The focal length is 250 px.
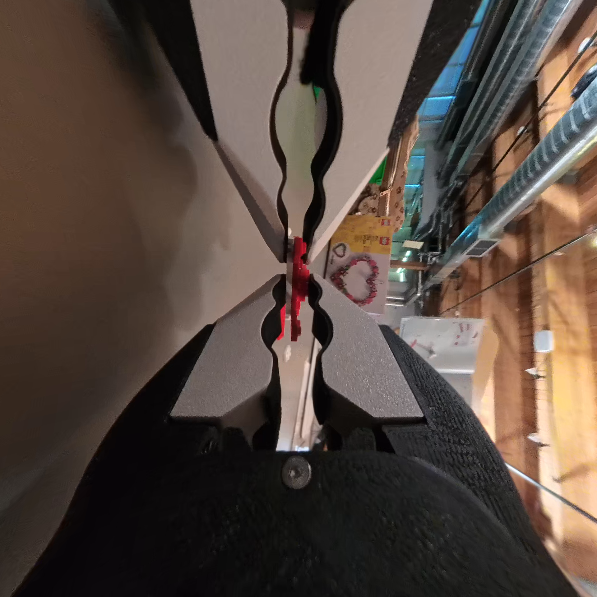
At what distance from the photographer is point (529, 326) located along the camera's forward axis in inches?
151.54

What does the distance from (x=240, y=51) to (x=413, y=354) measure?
10.4 cm

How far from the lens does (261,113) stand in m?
0.08

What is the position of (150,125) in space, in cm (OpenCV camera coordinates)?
(-5.6, -6.5, 9.4)

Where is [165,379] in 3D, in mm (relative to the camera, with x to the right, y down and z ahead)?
(-39, 24, 74)

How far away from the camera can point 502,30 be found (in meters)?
4.83

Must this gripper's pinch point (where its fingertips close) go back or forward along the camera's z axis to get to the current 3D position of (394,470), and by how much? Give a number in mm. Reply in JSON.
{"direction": "back", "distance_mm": 103}

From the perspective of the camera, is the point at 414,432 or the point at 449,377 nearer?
the point at 414,432

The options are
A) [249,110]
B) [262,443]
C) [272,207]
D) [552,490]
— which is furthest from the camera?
[552,490]

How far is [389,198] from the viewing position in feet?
2.13

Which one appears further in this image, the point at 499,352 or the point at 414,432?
the point at 499,352

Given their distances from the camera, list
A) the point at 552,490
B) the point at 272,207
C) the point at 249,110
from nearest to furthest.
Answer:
1. the point at 249,110
2. the point at 272,207
3. the point at 552,490

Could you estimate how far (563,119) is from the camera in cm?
240.7

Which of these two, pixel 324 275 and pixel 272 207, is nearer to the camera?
pixel 272 207

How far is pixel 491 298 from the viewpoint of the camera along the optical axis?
14.137ft

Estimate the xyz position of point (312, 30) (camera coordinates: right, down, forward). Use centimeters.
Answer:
(0.5, -8.7, 8.1)

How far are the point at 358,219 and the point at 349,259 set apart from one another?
110 millimetres

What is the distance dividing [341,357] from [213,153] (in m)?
0.12

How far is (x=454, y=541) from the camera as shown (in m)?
0.04

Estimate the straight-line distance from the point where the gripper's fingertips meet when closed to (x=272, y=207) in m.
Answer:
0.06

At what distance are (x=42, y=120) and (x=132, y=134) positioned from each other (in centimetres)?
2.8

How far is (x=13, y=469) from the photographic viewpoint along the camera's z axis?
0.218 ft

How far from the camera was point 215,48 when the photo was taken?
7.0 cm

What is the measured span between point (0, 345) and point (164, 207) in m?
0.07

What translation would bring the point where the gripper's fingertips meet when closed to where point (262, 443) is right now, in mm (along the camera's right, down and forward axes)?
(-33, 146, 75)

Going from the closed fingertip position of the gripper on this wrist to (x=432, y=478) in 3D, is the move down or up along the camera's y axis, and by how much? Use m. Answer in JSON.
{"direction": "down", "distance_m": 0.049}

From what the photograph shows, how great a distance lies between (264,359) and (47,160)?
3.15 inches
